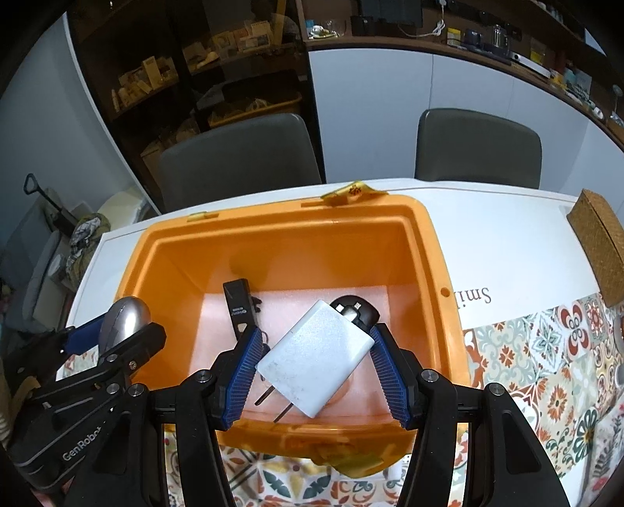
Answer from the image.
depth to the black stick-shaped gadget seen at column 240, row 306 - 10.3 in
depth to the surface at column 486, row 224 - 13.6 in
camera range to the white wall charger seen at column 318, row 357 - 4.0 in
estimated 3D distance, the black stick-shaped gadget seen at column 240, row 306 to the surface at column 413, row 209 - 8.1 in
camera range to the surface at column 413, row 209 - 7.3 in
